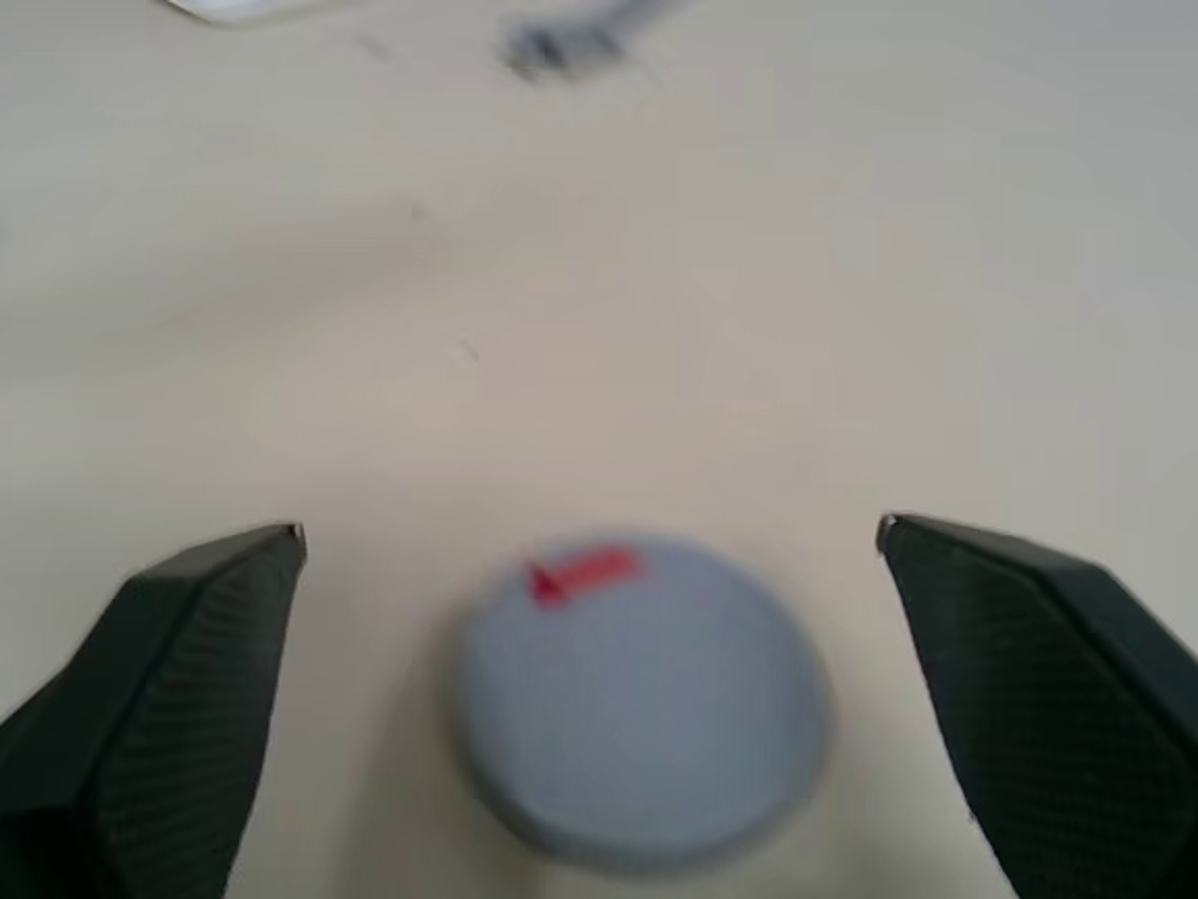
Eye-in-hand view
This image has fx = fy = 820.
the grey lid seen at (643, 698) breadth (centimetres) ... 5
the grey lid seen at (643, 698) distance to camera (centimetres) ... 10
